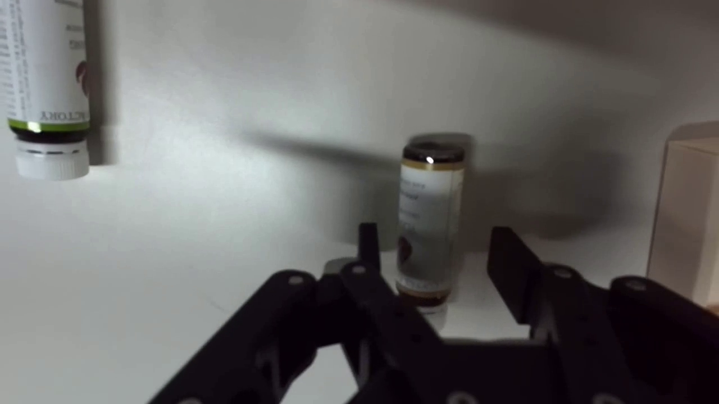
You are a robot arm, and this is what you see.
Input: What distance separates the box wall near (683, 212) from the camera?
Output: Approximately 6.9 inches.
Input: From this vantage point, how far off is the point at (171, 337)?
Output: Approximately 7.7 inches.
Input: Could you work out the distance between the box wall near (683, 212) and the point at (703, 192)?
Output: Approximately 0.5 inches.
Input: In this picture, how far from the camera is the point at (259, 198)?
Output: Approximately 6.9 inches.
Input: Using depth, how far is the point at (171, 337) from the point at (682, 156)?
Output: Approximately 9.4 inches.
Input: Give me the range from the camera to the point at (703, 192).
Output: Approximately 6.6 inches.
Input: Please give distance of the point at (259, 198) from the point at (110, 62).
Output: Approximately 2.9 inches.
